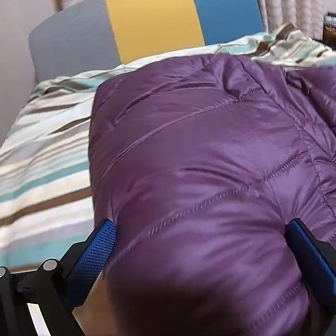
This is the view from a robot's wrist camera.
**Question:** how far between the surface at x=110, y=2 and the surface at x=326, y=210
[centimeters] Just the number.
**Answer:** 99.1

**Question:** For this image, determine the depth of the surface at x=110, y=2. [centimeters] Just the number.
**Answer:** 66.4

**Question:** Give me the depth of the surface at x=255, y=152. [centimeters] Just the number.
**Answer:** 11.8

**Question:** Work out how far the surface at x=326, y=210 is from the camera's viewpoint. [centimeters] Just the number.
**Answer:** 10.9

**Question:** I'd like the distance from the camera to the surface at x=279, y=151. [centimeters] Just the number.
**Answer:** 12.1

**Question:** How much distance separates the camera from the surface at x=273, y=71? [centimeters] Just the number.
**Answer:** 17.2

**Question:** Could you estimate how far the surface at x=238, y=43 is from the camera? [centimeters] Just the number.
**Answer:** 81.2

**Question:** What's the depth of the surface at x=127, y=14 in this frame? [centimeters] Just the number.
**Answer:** 69.6

